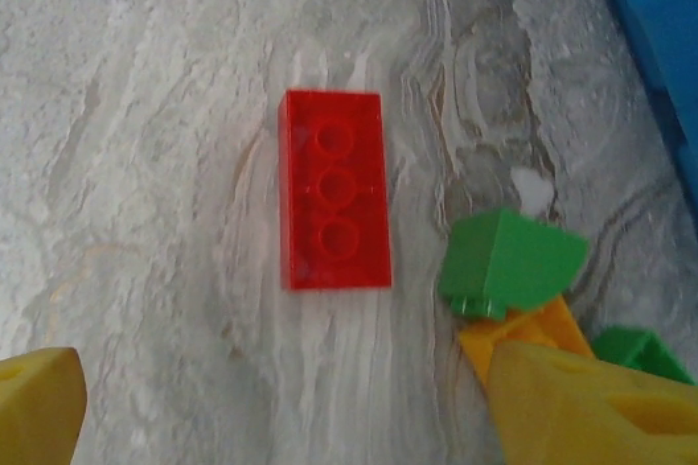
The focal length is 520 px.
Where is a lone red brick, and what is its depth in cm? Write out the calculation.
Pixel: (335, 189)
Edge pixels: (331, 91), (337, 289)
Size in pixels = √((337 − 331)² + (289 − 91)²) = 198 px
Actual size ≈ 6.3 cm
Distance from the camera = focal length × actual size ÷ size in pixels = 520 × 6.3 ÷ 198 = 16.5 cm
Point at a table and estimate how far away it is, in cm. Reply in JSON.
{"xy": [122, 122], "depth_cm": 17.7}
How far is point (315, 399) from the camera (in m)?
0.170
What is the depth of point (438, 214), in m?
0.191
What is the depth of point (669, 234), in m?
0.207
